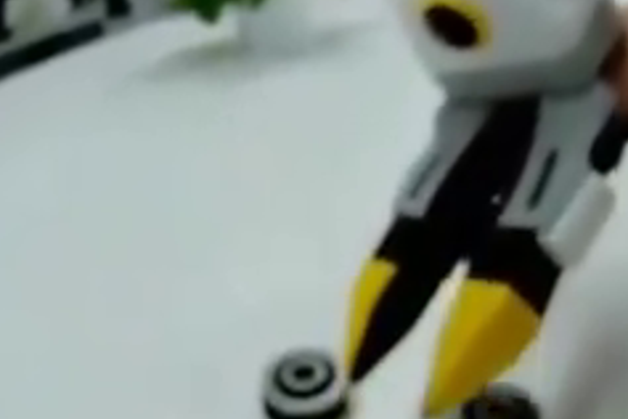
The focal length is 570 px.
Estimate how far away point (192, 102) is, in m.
0.677
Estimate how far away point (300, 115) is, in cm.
60.9
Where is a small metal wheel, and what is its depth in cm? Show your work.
Pixel: (303, 399)
Endpoints: (263, 392), (345, 392)
Apparent size = 345 - 263 = 82 px
Actual size ≈ 3.8 cm
Distance = focal length * actual size / apparent size = 570 * 3.8 / 82 = 26.4 cm
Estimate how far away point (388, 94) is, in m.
0.659
